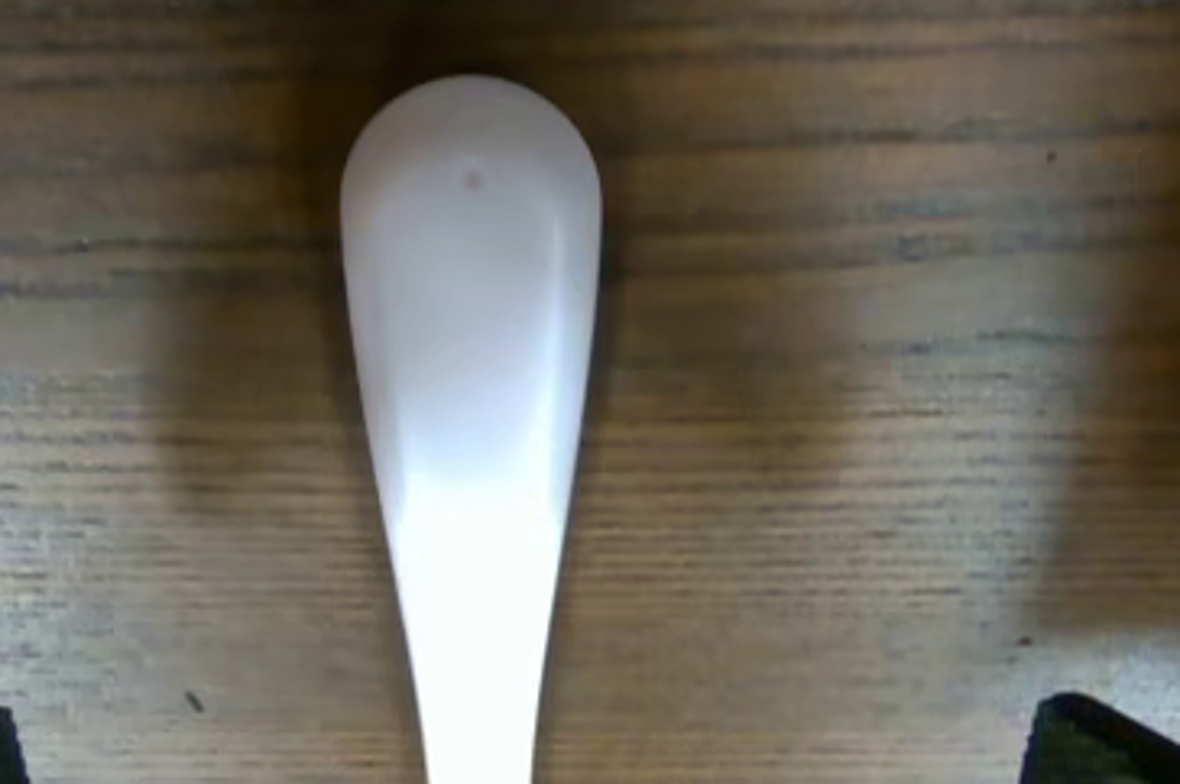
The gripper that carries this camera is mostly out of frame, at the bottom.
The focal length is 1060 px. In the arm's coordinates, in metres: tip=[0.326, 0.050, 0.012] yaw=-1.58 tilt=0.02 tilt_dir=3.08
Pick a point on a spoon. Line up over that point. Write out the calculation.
Spoon: pixel (468, 183)
Going straight down, the gripper lands at: (522, 629)
Offset right in the image: about -0.004 m
Offset up in the image: about 0.049 m
Image right, in the arm's axes = (cos(yaw), sin(yaw)) = (cos(-1.58), sin(-1.58)) = (-0.009, -1.000)
Image up, in the arm's axes = (-sin(yaw), cos(yaw)) = (1.000, -0.009)
Move = offset right * image right + offset up * image up = -0.004 * (-0.009, -1.000) + 0.049 * (1.000, -0.009) = (0.049, 0.004) m
Target = tip + move = (0.326, 0.050) + (0.049, 0.004) = (0.375, 0.054) m
Length of the move = sqrt(0.049^2 + 0.004^2) = 0.049 m
Lined up to begin with (within 0.02 m)? 0.049 >= 0.02, so no
